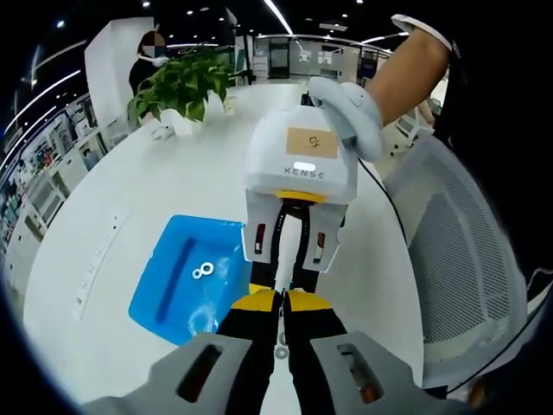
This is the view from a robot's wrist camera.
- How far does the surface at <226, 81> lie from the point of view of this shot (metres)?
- 0.477 m.
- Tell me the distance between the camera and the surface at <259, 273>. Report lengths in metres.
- 0.155 m.
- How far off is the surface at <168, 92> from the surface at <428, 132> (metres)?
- 2.250 m.
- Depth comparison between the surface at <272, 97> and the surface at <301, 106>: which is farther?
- The surface at <272, 97>.
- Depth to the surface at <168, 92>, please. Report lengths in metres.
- 0.401 m.
